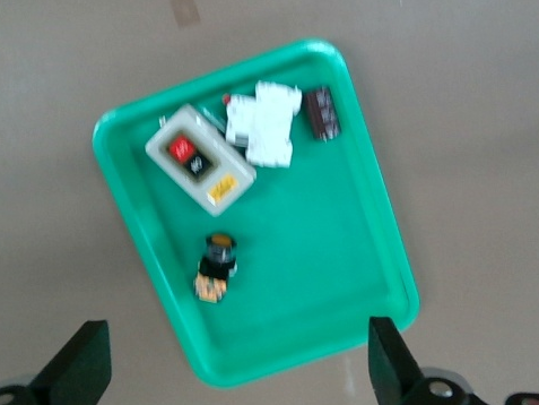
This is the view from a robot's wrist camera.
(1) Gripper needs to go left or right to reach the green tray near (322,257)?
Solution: right
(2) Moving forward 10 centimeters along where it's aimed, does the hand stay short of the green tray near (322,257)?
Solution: Yes
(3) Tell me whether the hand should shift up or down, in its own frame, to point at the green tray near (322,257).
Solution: Down
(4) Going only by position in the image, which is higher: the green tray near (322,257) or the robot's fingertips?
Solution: The green tray near (322,257)
